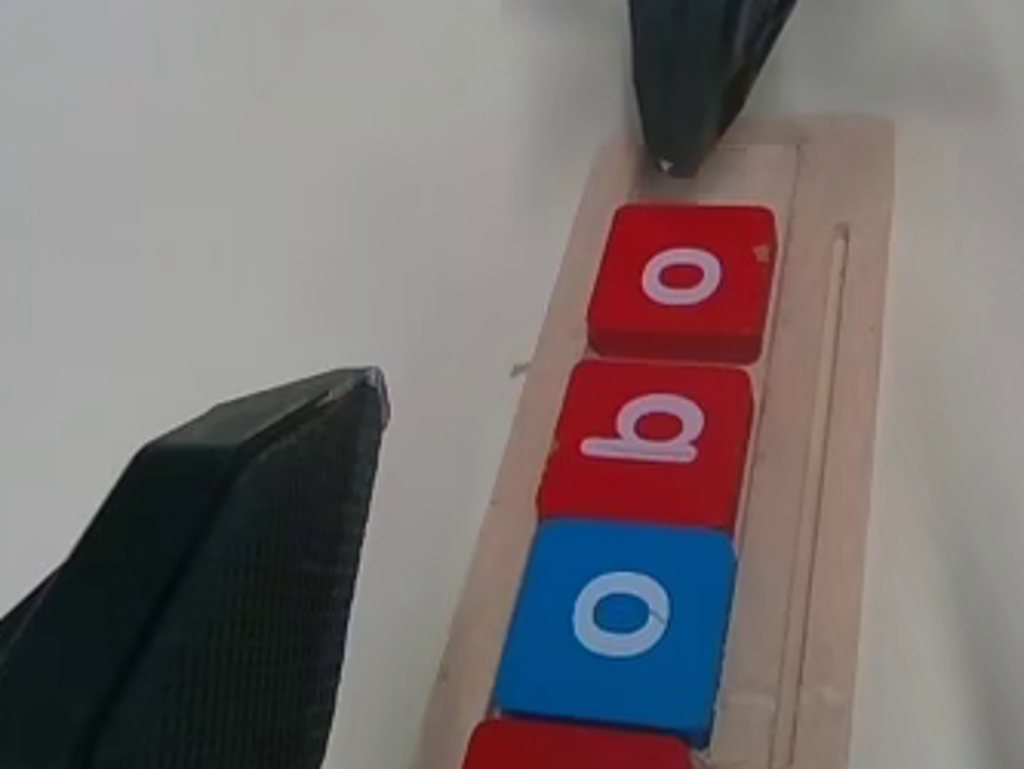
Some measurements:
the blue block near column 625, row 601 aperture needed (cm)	3.0
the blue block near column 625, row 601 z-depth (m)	0.174
